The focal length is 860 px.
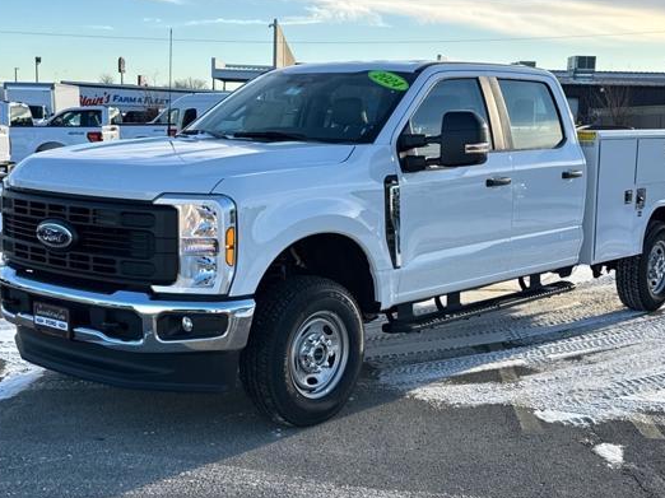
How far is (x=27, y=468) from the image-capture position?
441 centimetres

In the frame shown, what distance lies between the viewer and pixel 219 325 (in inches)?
175

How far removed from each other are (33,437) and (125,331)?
0.93 metres

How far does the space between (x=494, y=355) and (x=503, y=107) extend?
1905mm

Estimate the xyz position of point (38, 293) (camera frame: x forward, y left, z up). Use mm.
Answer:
(4820, 1644, -250)

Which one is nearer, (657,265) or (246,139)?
(246,139)

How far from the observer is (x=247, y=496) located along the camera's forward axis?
413 centimetres

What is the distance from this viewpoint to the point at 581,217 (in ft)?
23.2

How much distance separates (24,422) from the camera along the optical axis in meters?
5.07

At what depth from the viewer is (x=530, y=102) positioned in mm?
6723

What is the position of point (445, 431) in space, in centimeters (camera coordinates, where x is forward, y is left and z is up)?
(504, -67, -108)

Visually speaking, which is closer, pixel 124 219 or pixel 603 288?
pixel 124 219

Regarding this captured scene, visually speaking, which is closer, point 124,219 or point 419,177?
point 124,219

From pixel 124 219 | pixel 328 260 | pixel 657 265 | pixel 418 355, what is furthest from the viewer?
pixel 657 265

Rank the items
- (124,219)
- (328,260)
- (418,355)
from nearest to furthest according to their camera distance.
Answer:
(124,219) < (328,260) < (418,355)

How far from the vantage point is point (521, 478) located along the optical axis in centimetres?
438

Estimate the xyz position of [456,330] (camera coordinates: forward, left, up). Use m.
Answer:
(7.46, -1.09, -0.71)

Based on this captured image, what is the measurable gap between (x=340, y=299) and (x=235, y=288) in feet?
2.56

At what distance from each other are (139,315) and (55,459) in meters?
0.91

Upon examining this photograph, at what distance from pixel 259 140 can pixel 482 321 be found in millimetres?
3229

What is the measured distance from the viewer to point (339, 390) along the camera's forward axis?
5.15 m

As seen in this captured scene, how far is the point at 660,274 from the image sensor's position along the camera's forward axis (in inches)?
329

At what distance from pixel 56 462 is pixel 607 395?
3495 millimetres
